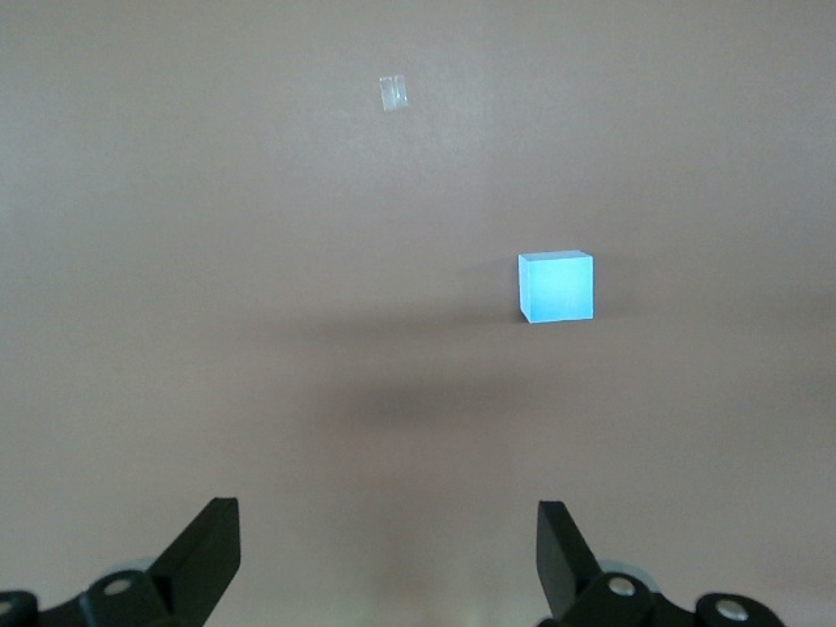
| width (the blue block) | 0.070 m |
